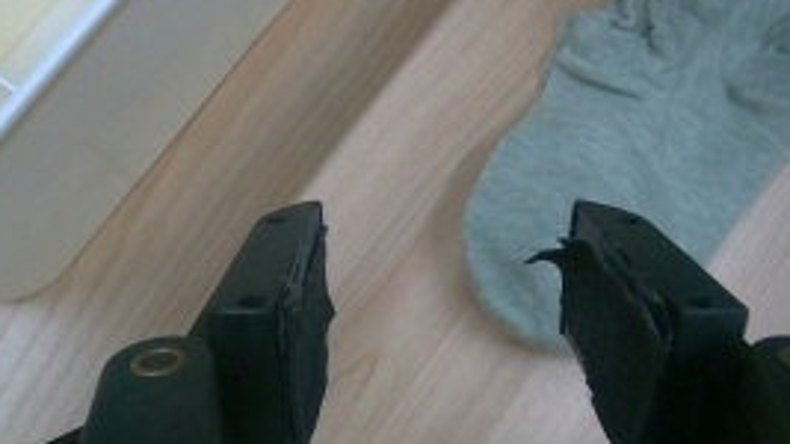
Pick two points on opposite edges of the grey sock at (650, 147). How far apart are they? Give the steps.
Actual size ≈ 7.6 cm
Edge pixels: (548, 71), (737, 213)
Size in pixels = √((737 − 548)² + (213 − 71)²) = 236 px
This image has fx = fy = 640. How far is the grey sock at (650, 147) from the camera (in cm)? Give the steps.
Distance = focal length × actual size ÷ size in pixels = 640 × 7.6 ÷ 236 = 20.6 cm
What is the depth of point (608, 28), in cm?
20.1
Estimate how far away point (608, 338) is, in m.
0.094
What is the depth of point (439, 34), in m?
0.216
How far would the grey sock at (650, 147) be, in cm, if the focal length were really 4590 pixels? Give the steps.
Distance = focal length × actual size ÷ size in pixels = 4590 × 7.6 ÷ 236 = 147.8 cm
